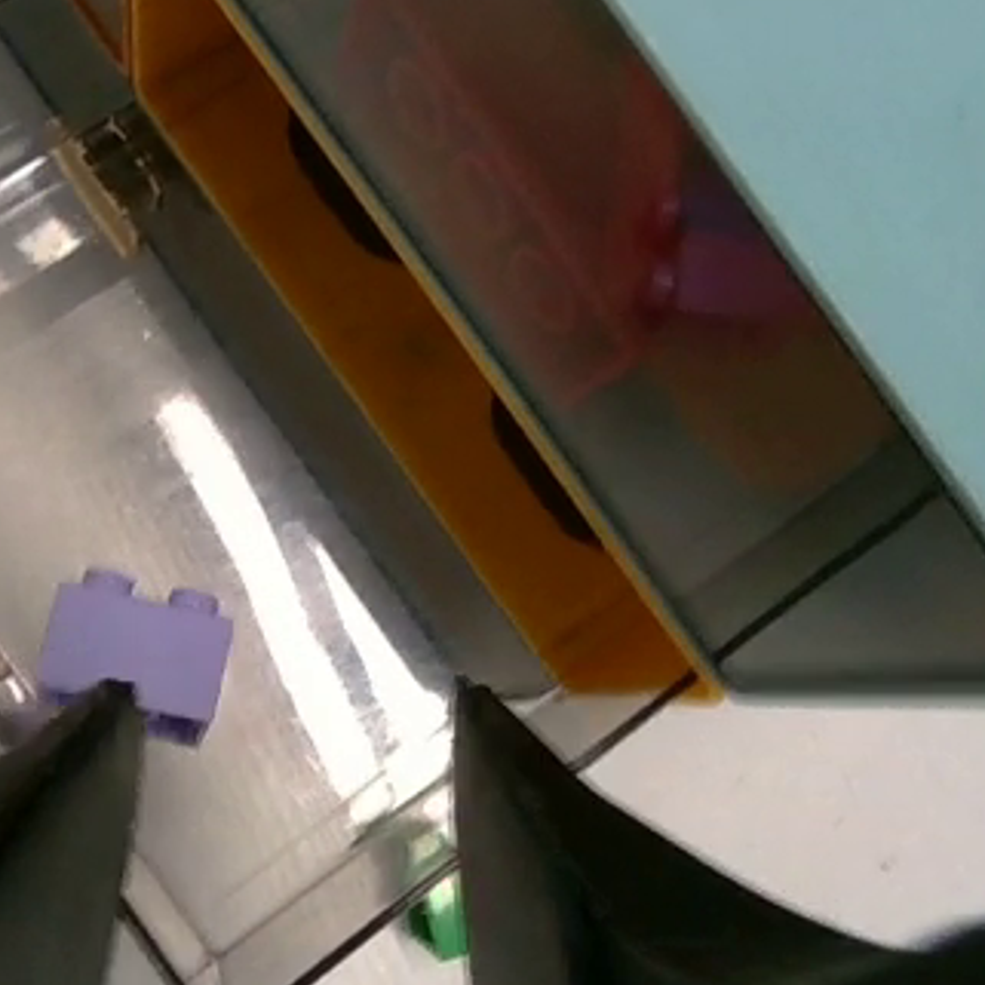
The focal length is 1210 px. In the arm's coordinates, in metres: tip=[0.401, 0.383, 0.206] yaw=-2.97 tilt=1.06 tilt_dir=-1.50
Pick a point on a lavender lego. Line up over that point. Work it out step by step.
Lavender lego: at (170, 648)
Spot straight below the gripper: (201, 741)
Error right in the image ≈ -0.013 m
Error up in the image ≈ 0.013 m
Image right, in the arm's axes = (cos(yaw), sin(yaw)) = (cos(-2.97), sin(-2.97)) = (-0.985, -0.171)
Image up, in the arm's axes = (-sin(yaw), cos(yaw)) = (0.171, -0.985)
Move = error right × image right + error up × image up = -0.013 × (-0.985, -0.171) + 0.013 × (0.171, -0.985) = (0.015, -0.011) m
New position = tip + move = (0.401, 0.383) + (0.015, -0.011) = (0.416, 0.372) m
Length of the move = √(0.015² + (-0.011)²) = 0.019 m
Lined up before moving (within 0.02 m)? 0.019 < 0.02, so yes
